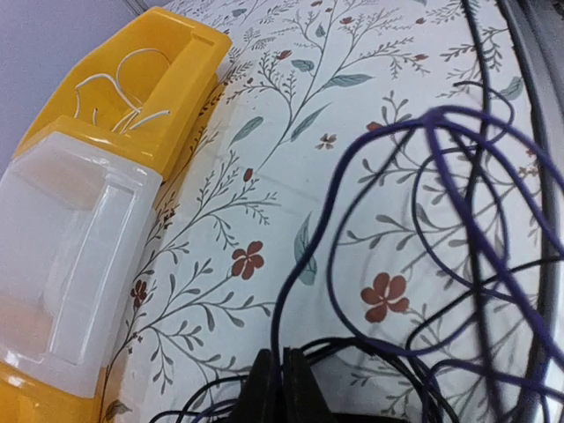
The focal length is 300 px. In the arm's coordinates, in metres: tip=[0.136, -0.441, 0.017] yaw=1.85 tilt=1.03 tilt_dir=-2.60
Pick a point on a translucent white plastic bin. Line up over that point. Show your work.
Translucent white plastic bin: pixel (51, 191)
Spot straight below the gripper: (294, 360)
Error right in the picture ≈ -0.199 m
Error up in the picture ≈ 0.112 m
Picture right, in the arm's axes = (cos(yaw), sin(yaw)) = (cos(1.85), sin(1.85)) = (-0.276, 0.961)
Picture up, in the arm's axes = (-sin(yaw), cos(yaw)) = (-0.961, -0.276)
Move = error right × picture right + error up × picture up = -0.199 × (-0.276, 0.961) + 0.112 × (-0.961, -0.276) = (-0.053, -0.222) m
Goal = tip + move = (0.136, -0.441) + (-0.053, -0.222) = (0.083, -0.663) m
Length of the move = √((-0.053)² + (-0.222)²) = 0.228 m
Lined up to begin with (within 0.02 m)? 0.228 ≥ 0.02, so no
